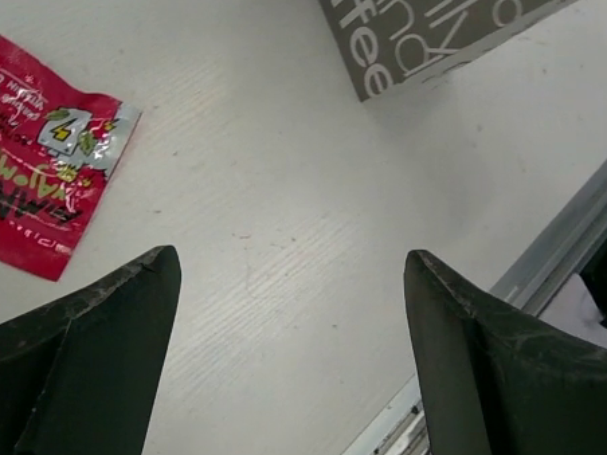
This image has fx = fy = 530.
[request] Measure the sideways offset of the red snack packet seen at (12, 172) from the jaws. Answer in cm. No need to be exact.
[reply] Left: 15 cm.
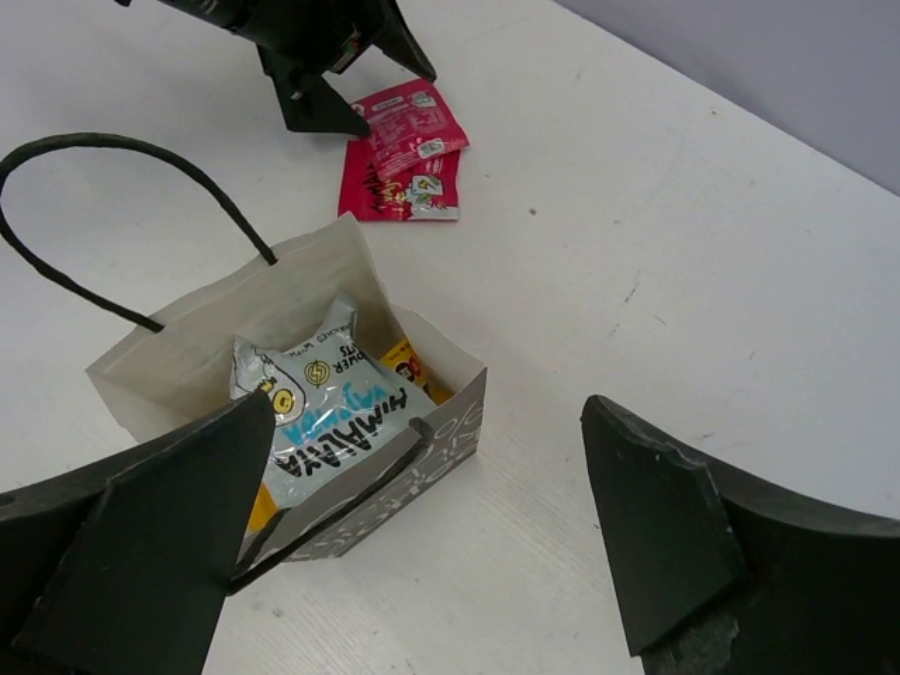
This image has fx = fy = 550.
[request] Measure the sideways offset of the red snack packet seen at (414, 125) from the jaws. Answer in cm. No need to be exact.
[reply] Left: 3 cm.
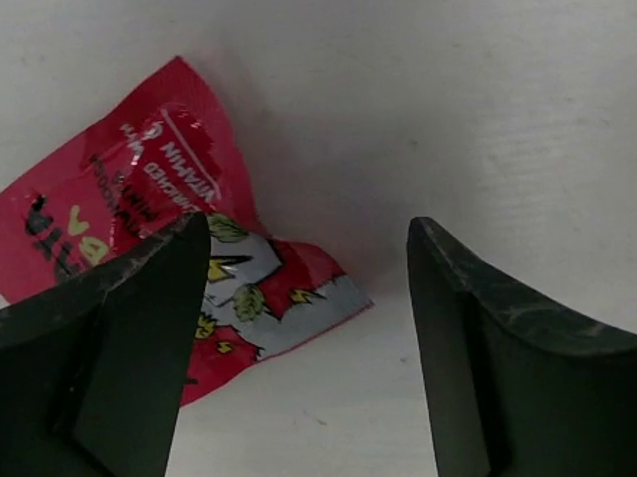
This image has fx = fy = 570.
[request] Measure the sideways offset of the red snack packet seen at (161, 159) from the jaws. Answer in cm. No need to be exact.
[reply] Left: 4 cm.
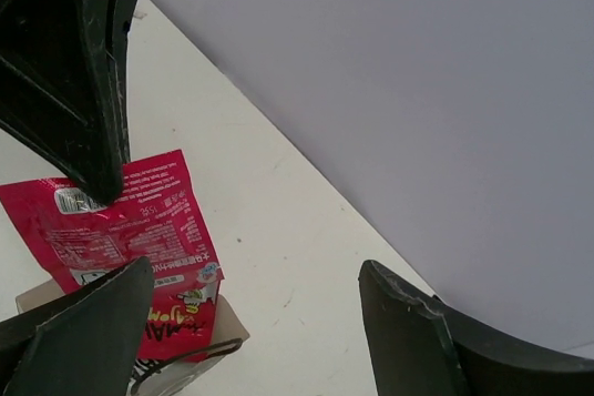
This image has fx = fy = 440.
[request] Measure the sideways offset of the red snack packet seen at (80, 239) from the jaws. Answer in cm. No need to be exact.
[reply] Left: 9 cm.
